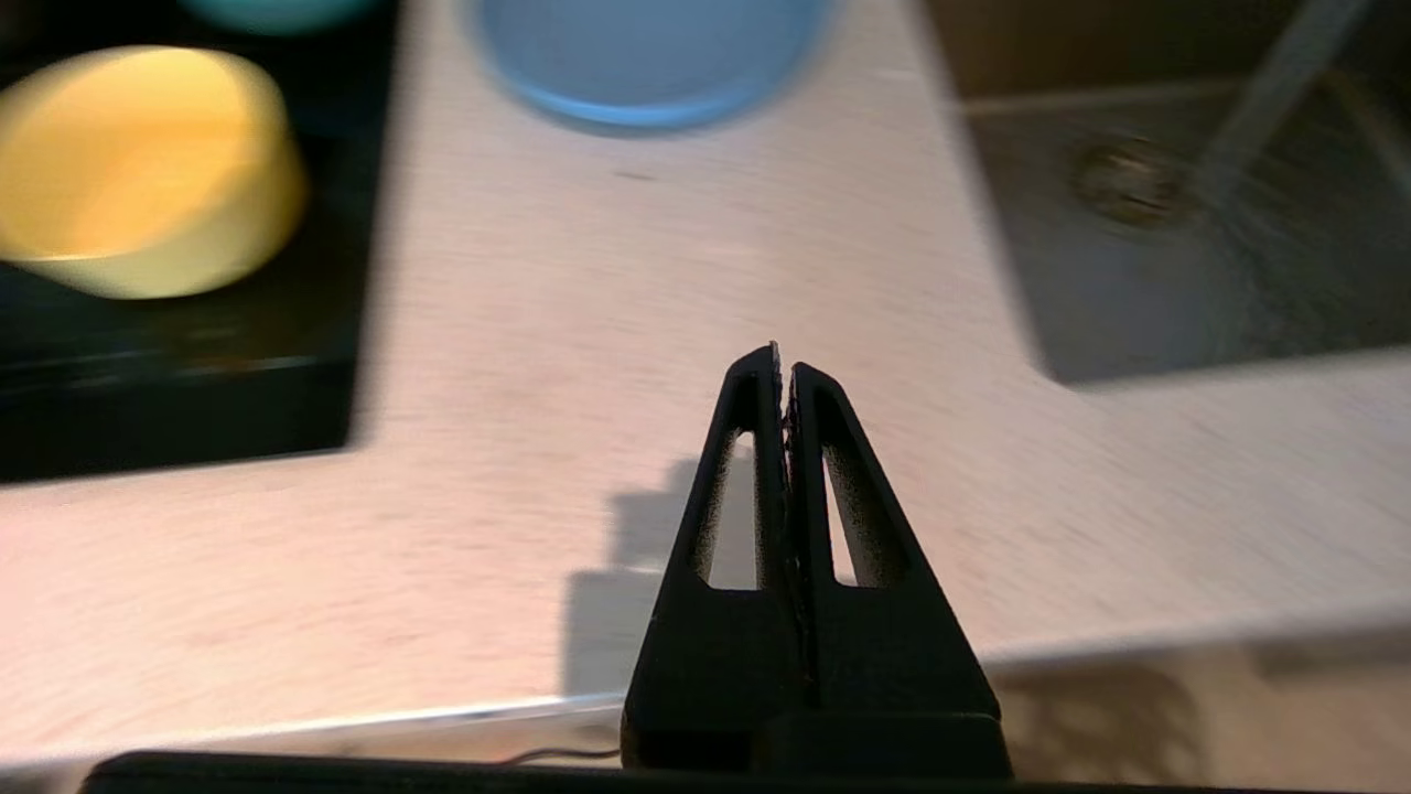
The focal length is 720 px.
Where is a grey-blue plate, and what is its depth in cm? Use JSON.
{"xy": [650, 56], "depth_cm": 38.4}
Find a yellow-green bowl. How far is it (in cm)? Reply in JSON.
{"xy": [143, 172], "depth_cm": 33.6}
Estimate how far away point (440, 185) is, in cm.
35.0
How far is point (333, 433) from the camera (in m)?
0.30
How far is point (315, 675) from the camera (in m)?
0.26
